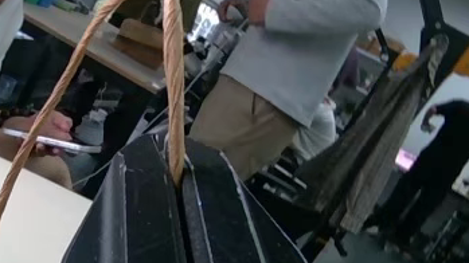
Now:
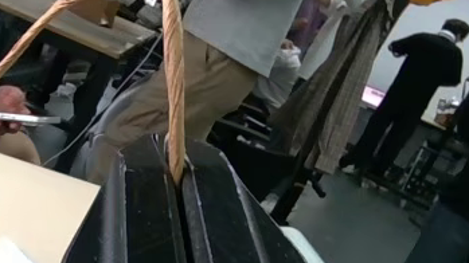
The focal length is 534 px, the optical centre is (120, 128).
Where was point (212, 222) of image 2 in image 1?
on the gripper
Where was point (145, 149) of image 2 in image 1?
on the gripper
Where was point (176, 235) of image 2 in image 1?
on the gripper
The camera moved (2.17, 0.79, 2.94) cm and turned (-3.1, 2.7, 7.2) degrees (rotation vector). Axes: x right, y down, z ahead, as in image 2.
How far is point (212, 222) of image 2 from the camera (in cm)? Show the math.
In image 1: it moves with the camera, so can't triangulate
Depth by eye ~ 6.8 cm
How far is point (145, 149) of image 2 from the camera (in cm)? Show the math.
In image 1: it moves with the camera, so can't triangulate
Depth by eye ~ 8.3 cm
